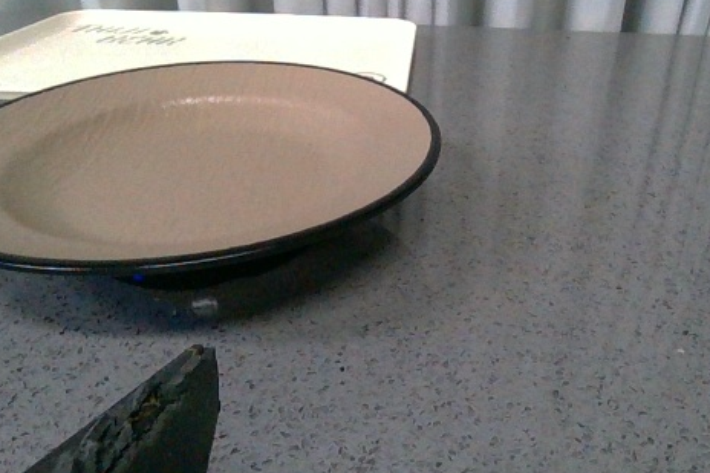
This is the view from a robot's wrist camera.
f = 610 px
Please estimate how far the plate located at (x=196, y=166) lies ahead of the gripper tips along its pointing axis. (Unit: meters) -> 0.208
Checking alignment with the plate located at (x=196, y=166): does the arm go left or right? -> left
